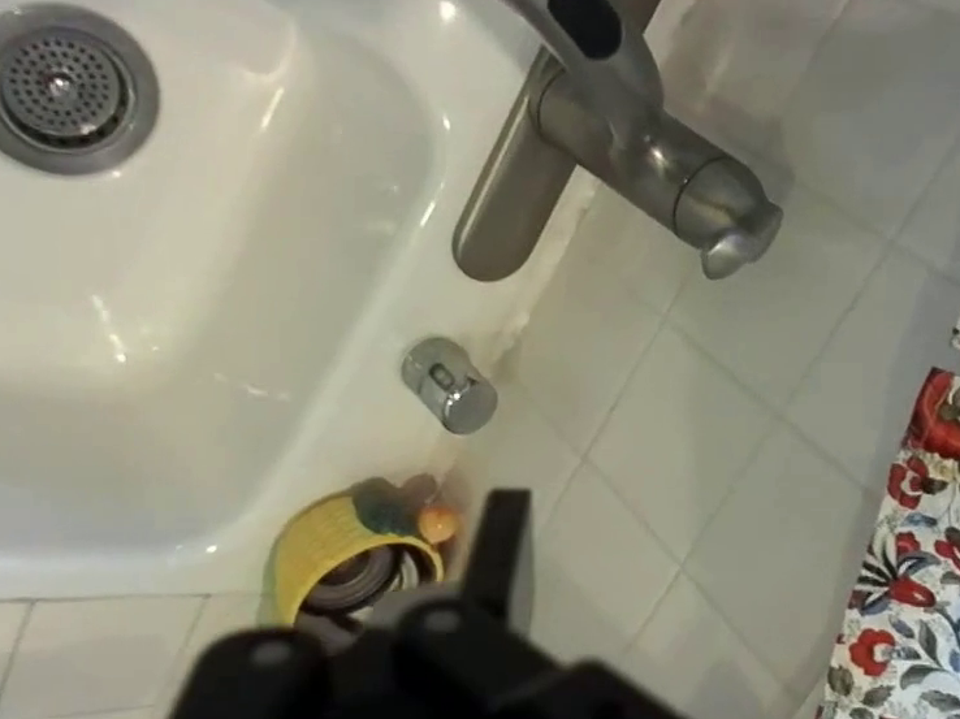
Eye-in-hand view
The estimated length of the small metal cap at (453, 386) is 76 millimeters.
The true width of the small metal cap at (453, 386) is 43 millimeters.
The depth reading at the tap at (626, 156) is 511 millimeters.
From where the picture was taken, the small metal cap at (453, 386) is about 626 millimeters away.
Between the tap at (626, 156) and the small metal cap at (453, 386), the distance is 200 millimeters.
